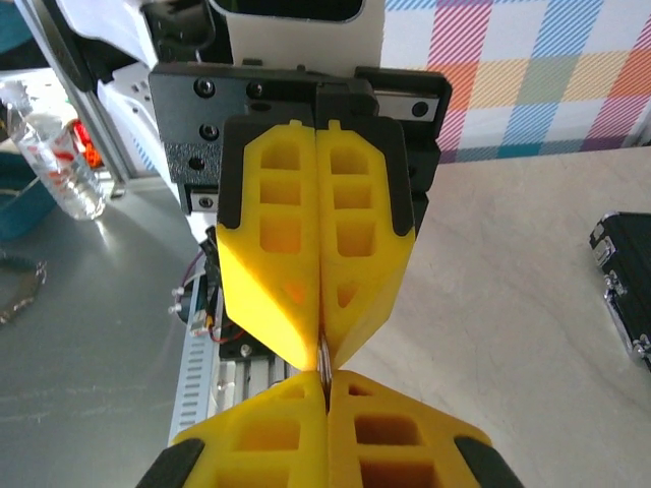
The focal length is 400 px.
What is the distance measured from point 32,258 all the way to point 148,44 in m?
0.522

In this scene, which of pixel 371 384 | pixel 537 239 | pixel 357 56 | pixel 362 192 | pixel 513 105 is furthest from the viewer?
pixel 513 105

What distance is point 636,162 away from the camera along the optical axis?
2.371ft

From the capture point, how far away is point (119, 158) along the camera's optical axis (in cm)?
72.3

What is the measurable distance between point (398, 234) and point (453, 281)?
500mm

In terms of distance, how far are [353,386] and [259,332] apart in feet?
0.103

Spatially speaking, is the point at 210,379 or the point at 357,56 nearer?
the point at 357,56

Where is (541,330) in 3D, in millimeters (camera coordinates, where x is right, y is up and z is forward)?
(283, -109, 508)

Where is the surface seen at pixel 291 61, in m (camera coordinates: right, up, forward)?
(-0.010, 0.065, 0.140)

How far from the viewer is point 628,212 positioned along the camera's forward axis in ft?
1.781

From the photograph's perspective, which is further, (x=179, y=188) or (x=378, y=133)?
(x=179, y=188)

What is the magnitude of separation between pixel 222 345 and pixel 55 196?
39.5 cm

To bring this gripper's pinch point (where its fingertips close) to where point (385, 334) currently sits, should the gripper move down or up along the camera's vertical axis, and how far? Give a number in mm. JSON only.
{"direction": "down", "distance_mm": 80}

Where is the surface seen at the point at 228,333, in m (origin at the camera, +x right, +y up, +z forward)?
(-0.118, -0.113, 0.512)

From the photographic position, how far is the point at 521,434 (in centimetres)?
42.8

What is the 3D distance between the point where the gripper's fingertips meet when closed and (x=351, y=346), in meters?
0.013

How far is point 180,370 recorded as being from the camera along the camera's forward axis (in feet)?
1.623

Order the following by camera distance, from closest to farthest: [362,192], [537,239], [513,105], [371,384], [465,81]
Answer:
[371,384] < [362,192] < [537,239] < [465,81] < [513,105]

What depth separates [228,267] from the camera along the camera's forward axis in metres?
0.097

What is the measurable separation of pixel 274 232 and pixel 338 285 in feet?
0.068

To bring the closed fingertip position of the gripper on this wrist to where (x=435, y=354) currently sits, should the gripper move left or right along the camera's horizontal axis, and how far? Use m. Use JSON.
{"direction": "right", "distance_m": 0.141}

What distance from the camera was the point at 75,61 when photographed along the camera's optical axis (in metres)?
0.379

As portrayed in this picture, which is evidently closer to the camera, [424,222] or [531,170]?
[424,222]

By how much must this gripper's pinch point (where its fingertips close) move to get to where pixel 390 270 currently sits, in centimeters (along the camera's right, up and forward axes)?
(1.5, 2.9, 0.2)

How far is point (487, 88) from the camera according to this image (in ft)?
2.300

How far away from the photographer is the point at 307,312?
8.9 cm

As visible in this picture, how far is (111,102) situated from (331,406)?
0.442m
